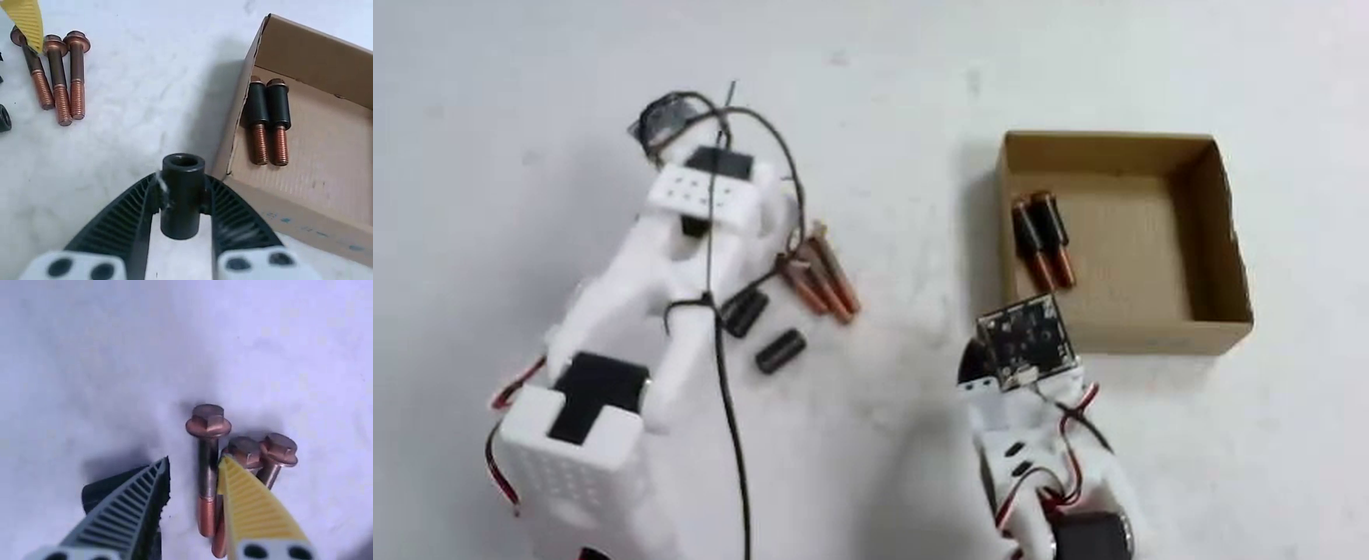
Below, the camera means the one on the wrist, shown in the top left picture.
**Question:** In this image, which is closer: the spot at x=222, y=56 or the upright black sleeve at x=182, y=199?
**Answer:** The upright black sleeve at x=182, y=199.

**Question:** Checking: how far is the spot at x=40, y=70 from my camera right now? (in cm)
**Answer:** 20.0 centimeters.

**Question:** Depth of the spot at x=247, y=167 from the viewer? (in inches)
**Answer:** 8.0 inches.

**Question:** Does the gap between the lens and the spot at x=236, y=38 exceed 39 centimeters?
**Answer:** No.

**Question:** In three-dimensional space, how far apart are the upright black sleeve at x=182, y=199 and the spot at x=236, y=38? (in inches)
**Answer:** 8.1 inches.

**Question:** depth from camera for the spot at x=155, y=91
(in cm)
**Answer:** 22.0 centimeters.

